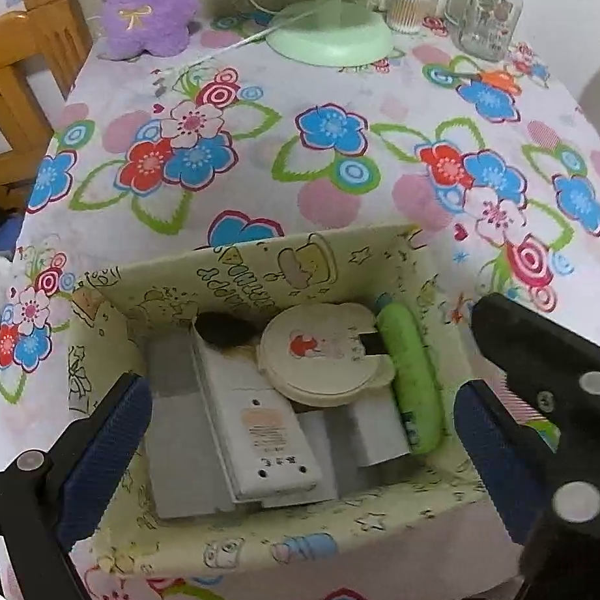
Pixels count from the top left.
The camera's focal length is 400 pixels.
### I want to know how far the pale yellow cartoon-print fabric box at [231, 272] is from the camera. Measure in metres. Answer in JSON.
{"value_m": 0.215}

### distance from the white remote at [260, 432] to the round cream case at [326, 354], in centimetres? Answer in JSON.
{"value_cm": 6.3}

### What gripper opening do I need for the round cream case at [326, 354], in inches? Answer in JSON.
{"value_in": 2.4}

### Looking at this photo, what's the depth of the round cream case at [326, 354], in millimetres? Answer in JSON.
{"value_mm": 231}

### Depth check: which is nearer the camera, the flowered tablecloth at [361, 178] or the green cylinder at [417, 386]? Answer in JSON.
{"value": "green cylinder"}

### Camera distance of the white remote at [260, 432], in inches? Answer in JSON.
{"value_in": 7.5}

